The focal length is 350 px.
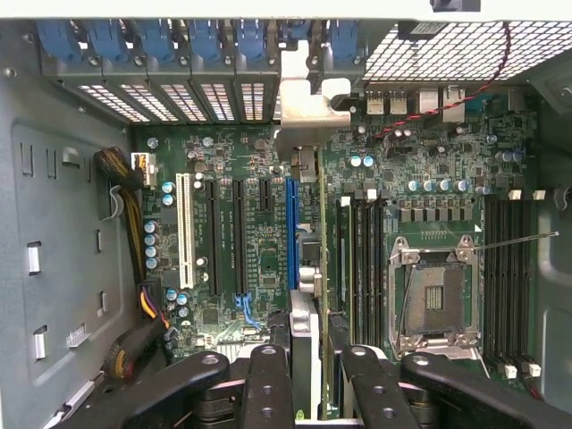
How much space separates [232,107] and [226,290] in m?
0.137

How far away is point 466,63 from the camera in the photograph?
0.212 m

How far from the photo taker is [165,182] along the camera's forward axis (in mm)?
268

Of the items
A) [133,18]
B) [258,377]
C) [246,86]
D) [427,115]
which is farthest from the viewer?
[427,115]

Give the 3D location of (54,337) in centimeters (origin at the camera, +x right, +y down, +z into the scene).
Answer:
(-10.9, 5.6, 16.4)

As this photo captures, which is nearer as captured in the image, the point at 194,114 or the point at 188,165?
the point at 194,114

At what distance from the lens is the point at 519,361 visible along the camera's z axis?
283 mm

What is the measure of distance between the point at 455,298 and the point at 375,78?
186 millimetres

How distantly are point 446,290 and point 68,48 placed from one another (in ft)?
0.967

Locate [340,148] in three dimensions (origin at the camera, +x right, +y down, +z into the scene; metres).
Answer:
(0.044, -0.055, 0.277)

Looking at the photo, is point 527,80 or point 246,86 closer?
point 246,86

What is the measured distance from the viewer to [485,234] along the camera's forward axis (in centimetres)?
28.8

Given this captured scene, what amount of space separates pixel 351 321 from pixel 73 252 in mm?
185

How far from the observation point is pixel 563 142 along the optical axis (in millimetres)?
267

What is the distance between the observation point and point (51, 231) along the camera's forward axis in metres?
0.165

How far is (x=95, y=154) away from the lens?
20.2cm

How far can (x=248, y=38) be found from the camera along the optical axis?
0.493ft
